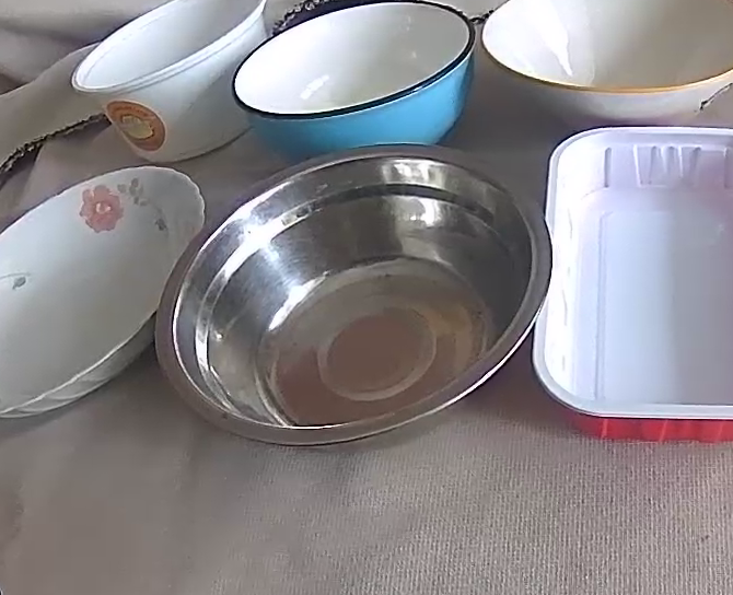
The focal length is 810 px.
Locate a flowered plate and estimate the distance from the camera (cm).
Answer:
(64, 290), 47.8 cm

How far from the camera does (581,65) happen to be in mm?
468

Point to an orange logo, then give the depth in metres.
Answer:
(136,126), 0.524 metres

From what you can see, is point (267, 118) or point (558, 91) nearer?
point (558, 91)

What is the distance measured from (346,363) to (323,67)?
21.2 cm

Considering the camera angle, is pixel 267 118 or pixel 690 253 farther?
pixel 267 118

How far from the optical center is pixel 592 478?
30.9 centimetres

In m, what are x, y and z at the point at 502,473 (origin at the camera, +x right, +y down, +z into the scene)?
(0.055, 0.070, 0.320)

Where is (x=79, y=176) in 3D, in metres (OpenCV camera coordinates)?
(-0.216, -0.096, 0.587)

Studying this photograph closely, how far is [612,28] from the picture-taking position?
0.467 metres

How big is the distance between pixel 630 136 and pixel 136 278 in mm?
281

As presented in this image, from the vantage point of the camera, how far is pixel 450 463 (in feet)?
1.081

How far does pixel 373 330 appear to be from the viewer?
387 millimetres

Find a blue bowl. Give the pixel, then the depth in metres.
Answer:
(356, 73), 0.498 metres

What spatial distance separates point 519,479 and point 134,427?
189mm

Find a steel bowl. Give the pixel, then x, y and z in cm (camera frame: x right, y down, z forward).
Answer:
(351, 290), at (-0.7, -0.4, 40.4)

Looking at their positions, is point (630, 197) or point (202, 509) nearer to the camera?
point (202, 509)

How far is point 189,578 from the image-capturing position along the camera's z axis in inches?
12.67

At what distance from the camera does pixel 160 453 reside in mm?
371

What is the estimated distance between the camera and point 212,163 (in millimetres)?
530

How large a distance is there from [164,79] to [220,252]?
0.166 m
